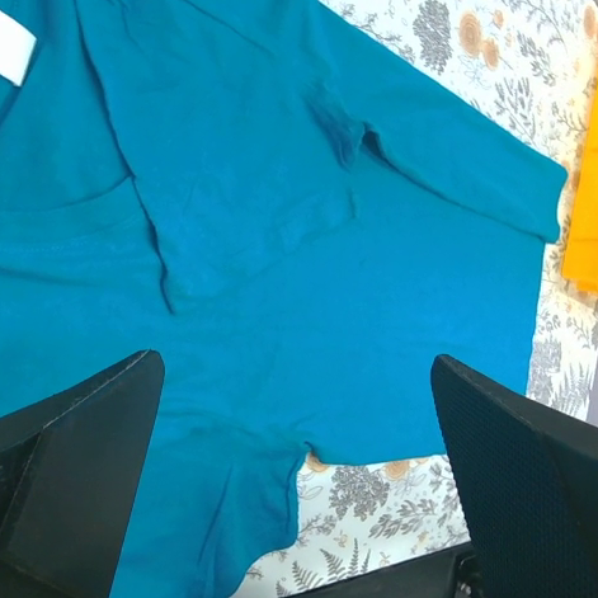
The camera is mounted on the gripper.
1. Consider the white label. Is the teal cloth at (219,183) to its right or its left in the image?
right
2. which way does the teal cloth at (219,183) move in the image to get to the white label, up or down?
up
